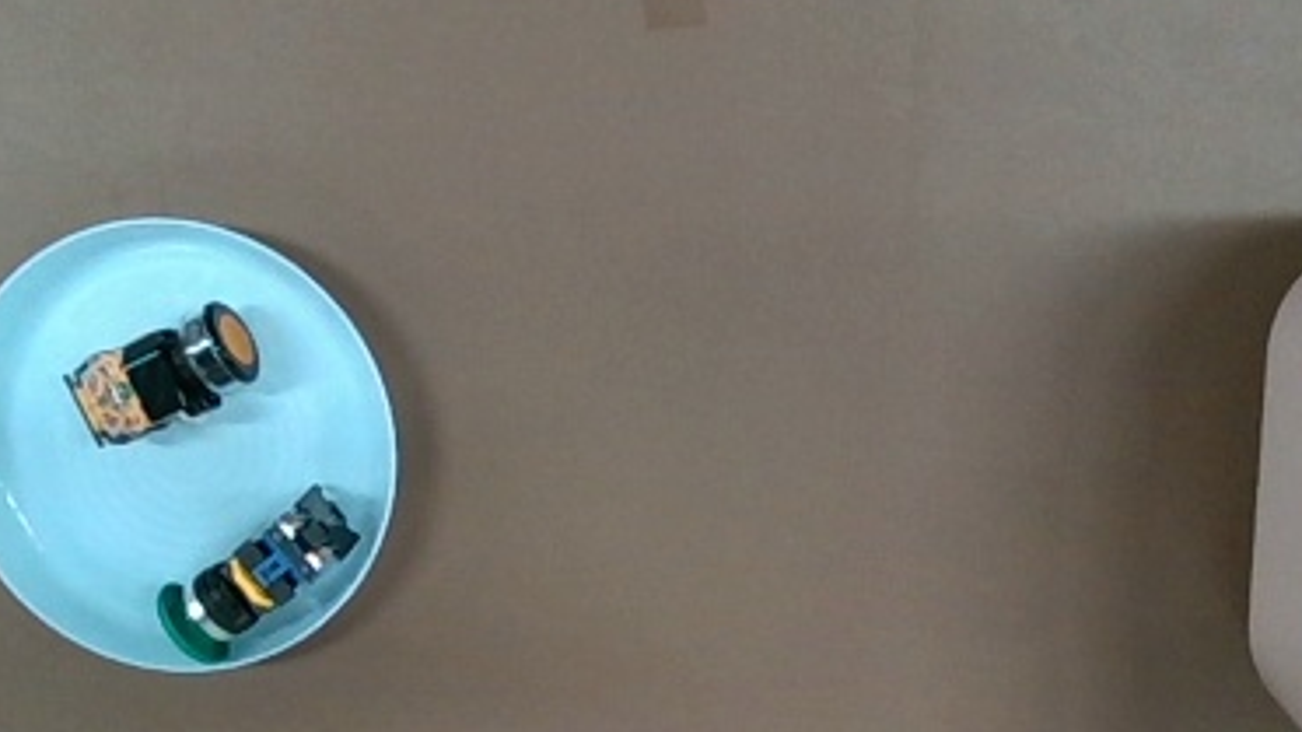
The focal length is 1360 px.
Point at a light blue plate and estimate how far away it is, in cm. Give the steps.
Position in the image: (82, 527)
Edge pixels: (171, 222), (171, 670)
Span in pixels = 670 - 222 = 448 px
Actual span ~ 18.3 cm
Distance = focal length * actual span / span in pixels = 1360 * 18.3 / 448 = 55.6 cm
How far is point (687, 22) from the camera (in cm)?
51.9
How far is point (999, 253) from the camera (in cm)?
52.6
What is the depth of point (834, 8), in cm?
51.4
